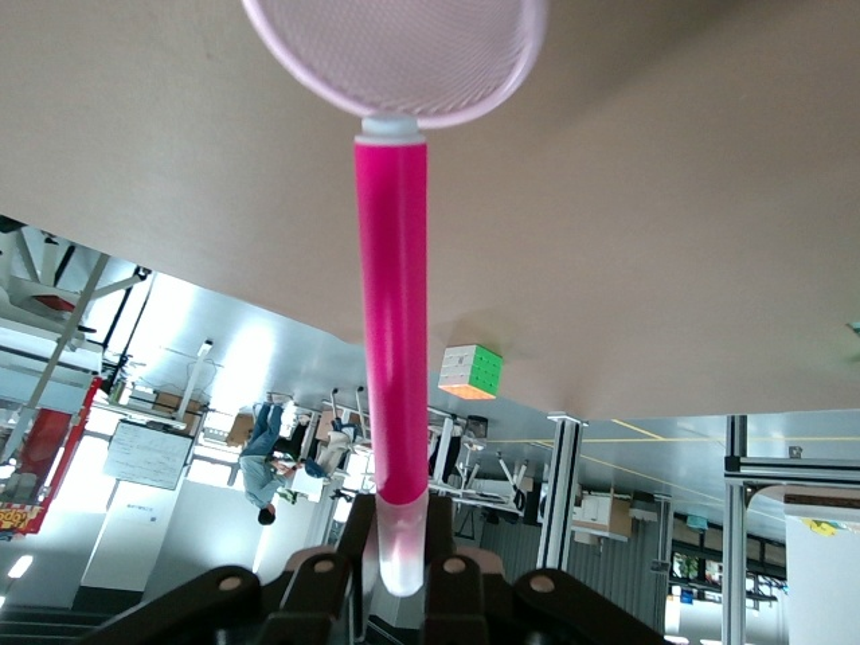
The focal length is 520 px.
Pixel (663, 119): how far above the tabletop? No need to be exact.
0 centimetres
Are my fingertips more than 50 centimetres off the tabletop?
no
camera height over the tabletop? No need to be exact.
22 centimetres
